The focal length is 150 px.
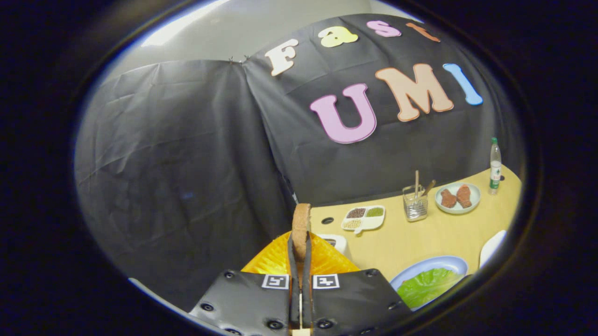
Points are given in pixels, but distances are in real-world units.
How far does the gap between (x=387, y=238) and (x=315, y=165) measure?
608 mm

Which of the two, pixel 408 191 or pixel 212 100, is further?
pixel 212 100

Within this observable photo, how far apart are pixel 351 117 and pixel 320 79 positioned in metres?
0.333

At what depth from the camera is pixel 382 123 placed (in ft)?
2.171

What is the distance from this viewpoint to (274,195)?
86.9 cm

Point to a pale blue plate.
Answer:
(455, 262)

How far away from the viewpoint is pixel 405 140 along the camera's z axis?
2.062 feet

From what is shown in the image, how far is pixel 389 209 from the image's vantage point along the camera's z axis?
555mm

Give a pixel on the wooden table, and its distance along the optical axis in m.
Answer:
(411, 240), 0.328 m

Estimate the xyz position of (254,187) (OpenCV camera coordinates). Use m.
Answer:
(-0.265, 0.086, 0.791)

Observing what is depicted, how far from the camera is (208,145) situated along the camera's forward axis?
62.1 cm

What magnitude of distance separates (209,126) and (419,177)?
3.696 feet

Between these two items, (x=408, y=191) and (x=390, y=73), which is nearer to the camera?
(x=408, y=191)

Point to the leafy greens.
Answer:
[427, 285]

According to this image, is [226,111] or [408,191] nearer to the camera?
[408,191]

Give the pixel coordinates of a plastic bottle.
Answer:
[494, 165]

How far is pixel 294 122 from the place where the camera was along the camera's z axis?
0.876m

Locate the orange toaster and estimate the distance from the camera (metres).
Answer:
(341, 244), 0.235 metres

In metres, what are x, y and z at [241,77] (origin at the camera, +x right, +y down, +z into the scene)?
(-0.465, -0.829, 0.861)

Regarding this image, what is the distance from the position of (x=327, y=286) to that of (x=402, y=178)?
2.657 feet

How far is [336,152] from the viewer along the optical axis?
0.818 meters

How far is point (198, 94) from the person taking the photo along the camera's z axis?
594 mm
